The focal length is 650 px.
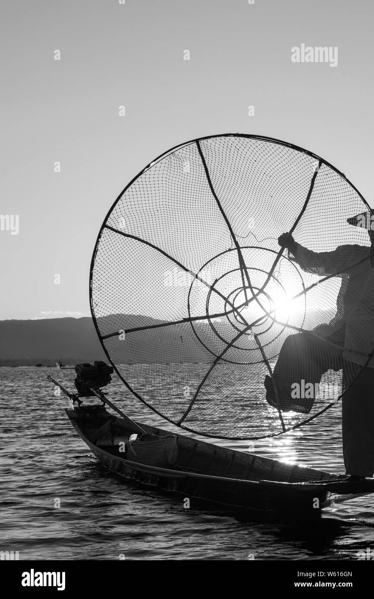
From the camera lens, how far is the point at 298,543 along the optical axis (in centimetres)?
862

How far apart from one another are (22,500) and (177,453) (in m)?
2.94

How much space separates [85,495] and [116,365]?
4.27m

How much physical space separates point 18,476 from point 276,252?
8.21m

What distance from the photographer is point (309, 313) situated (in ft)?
29.7

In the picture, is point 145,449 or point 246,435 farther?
point 145,449

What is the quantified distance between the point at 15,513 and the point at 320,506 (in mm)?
5074

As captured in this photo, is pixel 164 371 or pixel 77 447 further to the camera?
pixel 77 447

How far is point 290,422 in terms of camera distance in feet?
28.2

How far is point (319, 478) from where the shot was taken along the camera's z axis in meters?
9.99

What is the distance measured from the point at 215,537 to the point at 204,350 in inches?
103

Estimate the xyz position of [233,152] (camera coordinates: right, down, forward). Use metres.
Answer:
(0.63, -2.01, 8.83)

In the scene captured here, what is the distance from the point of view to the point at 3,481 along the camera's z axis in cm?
1336

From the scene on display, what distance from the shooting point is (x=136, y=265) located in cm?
920

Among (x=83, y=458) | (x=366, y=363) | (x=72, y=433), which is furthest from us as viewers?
(x=72, y=433)

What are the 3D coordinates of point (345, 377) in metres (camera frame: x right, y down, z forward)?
(1.99, 0.98, 8.17)

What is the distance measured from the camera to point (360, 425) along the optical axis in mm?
7762

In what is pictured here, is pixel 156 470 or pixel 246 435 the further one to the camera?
pixel 156 470

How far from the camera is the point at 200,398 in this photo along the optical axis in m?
8.90

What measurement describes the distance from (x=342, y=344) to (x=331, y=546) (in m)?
2.66

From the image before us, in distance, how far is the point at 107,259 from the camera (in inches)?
344

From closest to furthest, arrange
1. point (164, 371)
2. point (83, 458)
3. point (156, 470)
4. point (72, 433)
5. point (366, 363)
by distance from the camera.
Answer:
point (366, 363)
point (164, 371)
point (156, 470)
point (83, 458)
point (72, 433)

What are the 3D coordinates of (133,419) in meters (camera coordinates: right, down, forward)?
(-1.93, 4.28, 23.19)
